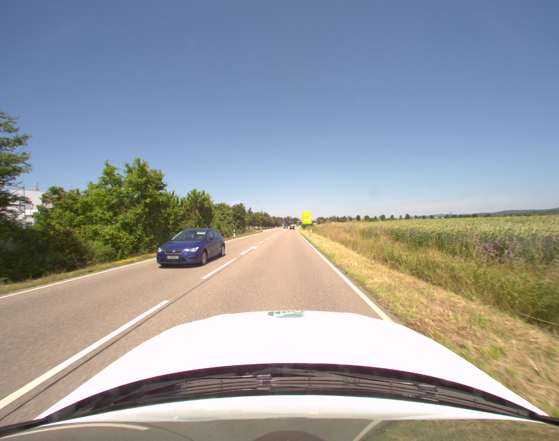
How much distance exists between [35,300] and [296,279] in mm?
5862

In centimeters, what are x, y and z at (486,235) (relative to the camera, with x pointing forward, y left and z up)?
(722, -664, -47)

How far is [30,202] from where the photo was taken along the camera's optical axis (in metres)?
7.89

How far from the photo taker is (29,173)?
755 centimetres

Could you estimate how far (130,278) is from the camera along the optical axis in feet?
22.7

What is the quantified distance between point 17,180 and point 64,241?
3016mm

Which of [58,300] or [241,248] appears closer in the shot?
[58,300]

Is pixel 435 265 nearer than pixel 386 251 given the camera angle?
Yes

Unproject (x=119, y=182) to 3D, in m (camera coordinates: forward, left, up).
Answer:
(14.30, 9.89, 2.32)

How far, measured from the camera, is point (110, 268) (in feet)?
28.5

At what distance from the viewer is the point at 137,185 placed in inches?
550

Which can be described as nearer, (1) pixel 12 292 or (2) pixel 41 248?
(1) pixel 12 292

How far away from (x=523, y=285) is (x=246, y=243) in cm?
1699

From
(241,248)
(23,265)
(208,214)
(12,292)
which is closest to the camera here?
(12,292)

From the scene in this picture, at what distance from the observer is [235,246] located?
55.3 feet

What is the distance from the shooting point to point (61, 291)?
561cm

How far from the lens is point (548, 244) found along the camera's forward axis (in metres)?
5.44

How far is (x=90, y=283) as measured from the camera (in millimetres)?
6468

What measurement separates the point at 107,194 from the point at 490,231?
17.3 metres

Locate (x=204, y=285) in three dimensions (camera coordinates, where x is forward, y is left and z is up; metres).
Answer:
(5.74, 1.89, -1.62)

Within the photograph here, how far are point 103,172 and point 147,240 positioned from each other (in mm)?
4594

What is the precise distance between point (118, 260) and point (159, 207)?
493 cm

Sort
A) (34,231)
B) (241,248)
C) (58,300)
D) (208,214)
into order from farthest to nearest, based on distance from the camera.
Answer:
(208,214) → (241,248) → (34,231) → (58,300)
